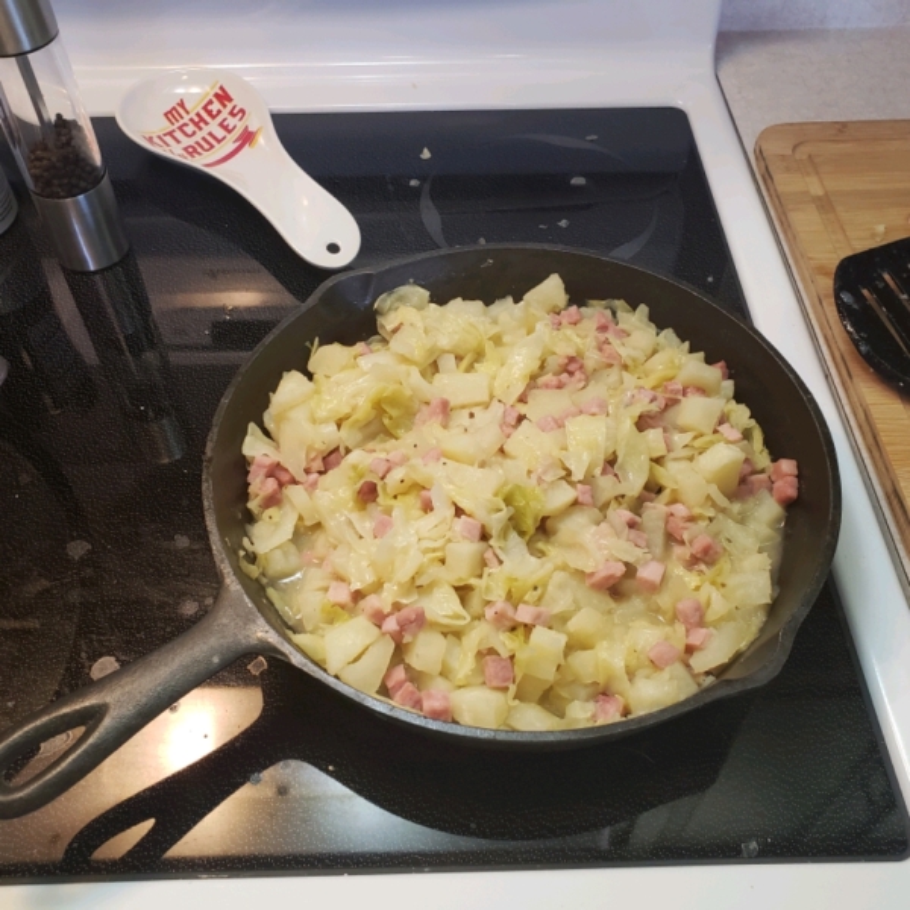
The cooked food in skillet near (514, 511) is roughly twenty-five centimetres across.
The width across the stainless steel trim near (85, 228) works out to five centimetres.
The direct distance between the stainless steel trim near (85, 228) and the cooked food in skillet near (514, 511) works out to thirty-one centimetres.
